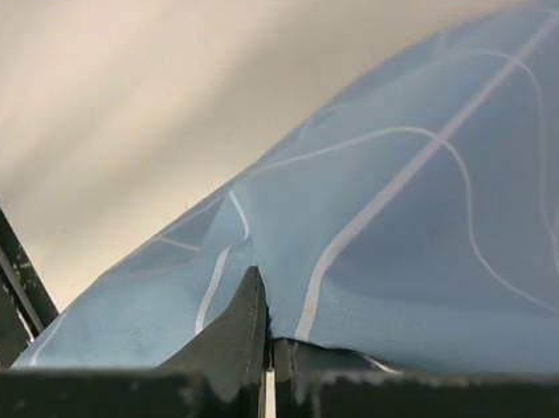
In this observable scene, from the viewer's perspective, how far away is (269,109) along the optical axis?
0.475 m

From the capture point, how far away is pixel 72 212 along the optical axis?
551mm

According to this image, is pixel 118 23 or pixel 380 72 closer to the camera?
pixel 380 72

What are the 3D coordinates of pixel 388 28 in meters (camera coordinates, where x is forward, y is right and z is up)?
(0.440, 0.093, 0.154)

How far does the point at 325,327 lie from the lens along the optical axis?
97mm

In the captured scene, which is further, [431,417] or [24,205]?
[24,205]

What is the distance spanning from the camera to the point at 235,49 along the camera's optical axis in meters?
0.492

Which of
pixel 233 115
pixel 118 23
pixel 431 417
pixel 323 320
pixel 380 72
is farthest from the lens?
pixel 118 23

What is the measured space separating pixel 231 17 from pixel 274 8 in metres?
0.045

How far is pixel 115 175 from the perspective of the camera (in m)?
0.533

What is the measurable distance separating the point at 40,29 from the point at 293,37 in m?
0.307

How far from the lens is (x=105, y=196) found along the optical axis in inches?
21.13

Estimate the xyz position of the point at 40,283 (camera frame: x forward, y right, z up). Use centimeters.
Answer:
(56.4, -26.3, -8.2)

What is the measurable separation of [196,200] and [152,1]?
21.2 cm

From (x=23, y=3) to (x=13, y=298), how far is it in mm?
338

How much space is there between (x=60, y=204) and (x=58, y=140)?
70 mm

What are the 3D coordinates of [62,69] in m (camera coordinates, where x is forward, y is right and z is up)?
(0.566, -0.238, 0.153)

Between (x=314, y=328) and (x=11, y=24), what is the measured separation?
25.21 inches

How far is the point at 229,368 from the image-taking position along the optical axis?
78mm

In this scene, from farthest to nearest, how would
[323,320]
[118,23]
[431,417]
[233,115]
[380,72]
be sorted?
[118,23] → [233,115] → [380,72] → [323,320] → [431,417]

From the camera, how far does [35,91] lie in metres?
0.579

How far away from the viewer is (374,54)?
1.454ft

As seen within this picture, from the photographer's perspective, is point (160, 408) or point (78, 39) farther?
point (78, 39)
